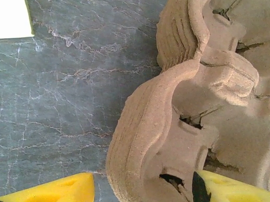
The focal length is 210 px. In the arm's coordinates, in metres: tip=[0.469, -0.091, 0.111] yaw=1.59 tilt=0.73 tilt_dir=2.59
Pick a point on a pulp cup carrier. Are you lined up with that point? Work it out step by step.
Pulp cup carrier: pixel (220, 110)
Spot straight below the gripper: (135, 178)
Error right in the image ≈ 0.071 m
Error up in the image ≈ 0.038 m
Image right, in the arm's axes = (cos(yaw), sin(yaw)) = (cos(1.59), sin(1.59)) = (-0.019, 1.000)
Image up, in the arm's axes = (-sin(yaw), cos(yaw)) = (-1.000, -0.019)
Move = error right × image right + error up × image up = 0.071 × (-0.019, 1.000) + 0.038 × (-1.000, -0.019) = (-0.039, 0.070) m
New position = tip + move = (0.469, -0.091) + (-0.039, 0.070) = (0.430, -0.021) m
Distance to move = √((-0.039)² + 0.070²) = 0.080 m
Lined up (within 0.02 m)? 0.080 ≥ 0.02, so no
